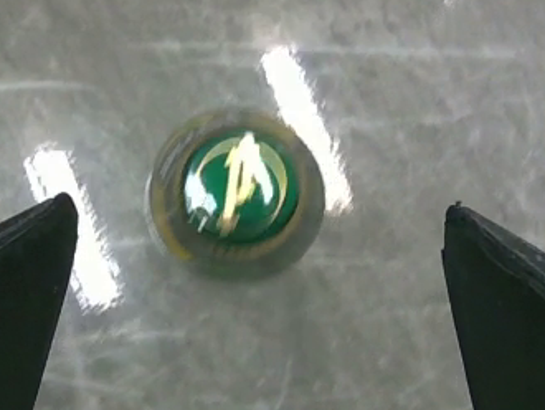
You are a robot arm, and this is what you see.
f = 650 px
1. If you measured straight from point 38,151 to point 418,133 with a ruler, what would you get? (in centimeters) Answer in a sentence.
The distance of point 38,151 from point 418,133 is about 18.8 cm.
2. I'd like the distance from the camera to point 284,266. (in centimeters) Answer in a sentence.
The range from the camera to point 284,266 is 32.0 cm.
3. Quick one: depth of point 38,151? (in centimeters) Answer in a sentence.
From the viewpoint of this photo, point 38,151 is 31.4 cm away.
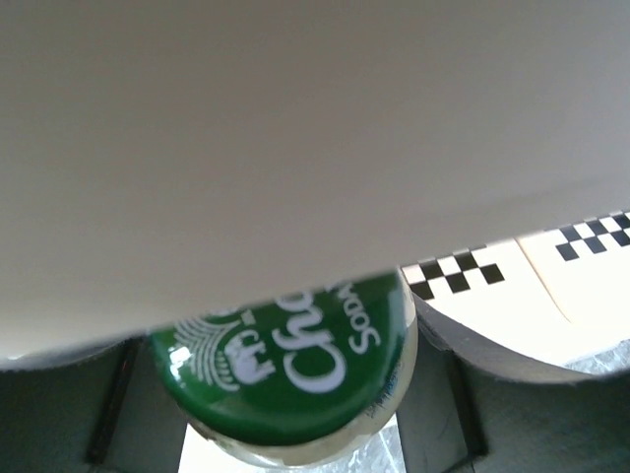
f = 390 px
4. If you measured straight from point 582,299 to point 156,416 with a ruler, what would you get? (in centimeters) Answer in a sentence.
The distance of point 582,299 from point 156,416 is about 25.5 cm.
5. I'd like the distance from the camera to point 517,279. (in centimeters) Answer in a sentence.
The range from the camera to point 517,279 is 23.8 cm.
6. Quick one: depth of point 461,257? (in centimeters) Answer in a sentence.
From the viewpoint of this photo, point 461,257 is 24.4 cm away.
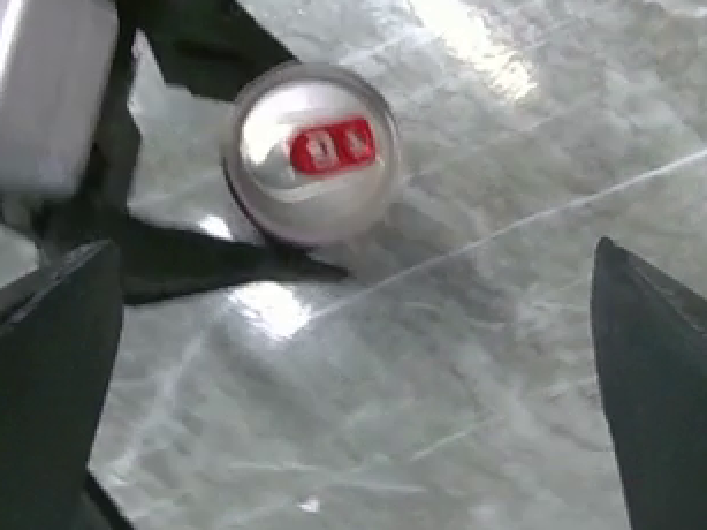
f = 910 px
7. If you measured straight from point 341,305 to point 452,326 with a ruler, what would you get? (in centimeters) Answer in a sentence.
The distance of point 341,305 from point 452,326 is about 5.2 cm.
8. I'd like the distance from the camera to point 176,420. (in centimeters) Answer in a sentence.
The range from the camera to point 176,420 is 44.7 cm.
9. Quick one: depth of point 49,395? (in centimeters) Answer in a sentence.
From the viewpoint of this photo, point 49,395 is 12.4 cm away.
